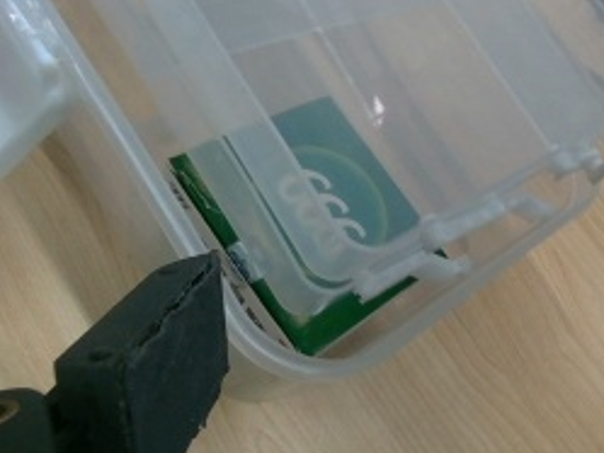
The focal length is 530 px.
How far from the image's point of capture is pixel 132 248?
0.850ft

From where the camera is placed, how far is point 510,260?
22.1cm

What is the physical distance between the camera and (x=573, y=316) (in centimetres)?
31.7

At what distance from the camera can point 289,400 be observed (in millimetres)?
248

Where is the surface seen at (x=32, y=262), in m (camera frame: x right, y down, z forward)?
(-0.115, 0.016, 0.245)

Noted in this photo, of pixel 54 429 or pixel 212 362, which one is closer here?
pixel 54 429

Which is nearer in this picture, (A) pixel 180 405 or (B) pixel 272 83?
(A) pixel 180 405

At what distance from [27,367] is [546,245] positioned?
298 mm

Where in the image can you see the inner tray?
(411,141)

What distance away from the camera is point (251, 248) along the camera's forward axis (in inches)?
7.43

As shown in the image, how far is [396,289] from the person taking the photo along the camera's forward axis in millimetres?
202

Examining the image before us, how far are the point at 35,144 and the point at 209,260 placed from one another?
0.434 feet

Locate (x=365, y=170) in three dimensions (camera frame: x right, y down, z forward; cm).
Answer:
(2.7, -2.3, 22.0)

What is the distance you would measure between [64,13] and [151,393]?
0.289 m

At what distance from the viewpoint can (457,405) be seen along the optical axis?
10.60 inches

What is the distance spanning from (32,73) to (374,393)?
196 millimetres

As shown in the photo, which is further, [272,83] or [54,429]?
[272,83]

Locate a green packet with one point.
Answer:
(333, 219)

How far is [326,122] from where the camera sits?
0.226 meters
